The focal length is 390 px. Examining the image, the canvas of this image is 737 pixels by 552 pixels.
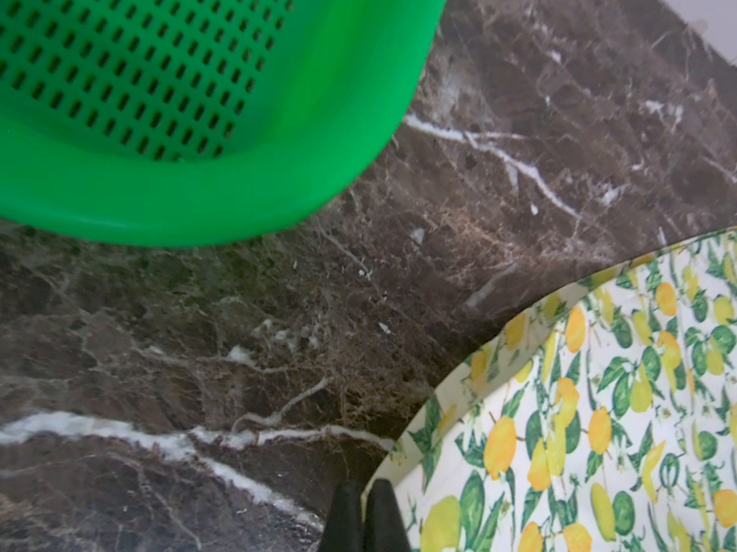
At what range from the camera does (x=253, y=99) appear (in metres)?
0.177

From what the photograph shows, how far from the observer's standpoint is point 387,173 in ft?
0.674

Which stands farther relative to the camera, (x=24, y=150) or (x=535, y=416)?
(x=535, y=416)

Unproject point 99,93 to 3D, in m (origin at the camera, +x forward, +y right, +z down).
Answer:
(0.155, -0.108, -0.068)

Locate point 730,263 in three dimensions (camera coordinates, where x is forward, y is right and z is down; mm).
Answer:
(299, 273, -9)

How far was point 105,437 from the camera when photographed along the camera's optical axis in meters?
0.145

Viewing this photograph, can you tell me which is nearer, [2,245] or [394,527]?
[394,527]

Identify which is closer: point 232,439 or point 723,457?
point 232,439

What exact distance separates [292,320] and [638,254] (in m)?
0.240

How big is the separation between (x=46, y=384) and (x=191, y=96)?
0.395 ft

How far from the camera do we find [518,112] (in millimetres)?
246

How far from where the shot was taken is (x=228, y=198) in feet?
0.260

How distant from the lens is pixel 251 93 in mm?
177

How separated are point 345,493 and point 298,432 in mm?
90

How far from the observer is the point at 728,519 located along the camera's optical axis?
0.835ft

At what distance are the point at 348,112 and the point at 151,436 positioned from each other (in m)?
0.137

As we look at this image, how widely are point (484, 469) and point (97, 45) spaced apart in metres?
0.237

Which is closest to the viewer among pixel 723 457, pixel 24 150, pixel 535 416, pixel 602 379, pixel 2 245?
pixel 24 150

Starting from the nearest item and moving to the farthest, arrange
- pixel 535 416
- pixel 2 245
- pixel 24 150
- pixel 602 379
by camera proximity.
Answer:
pixel 24 150 → pixel 2 245 → pixel 535 416 → pixel 602 379

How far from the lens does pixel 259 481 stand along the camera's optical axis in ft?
0.531

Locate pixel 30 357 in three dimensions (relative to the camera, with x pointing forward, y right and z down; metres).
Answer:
(0.140, -0.124, 0.028)

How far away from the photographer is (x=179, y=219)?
0.248ft

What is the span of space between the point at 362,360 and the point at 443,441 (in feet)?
0.162
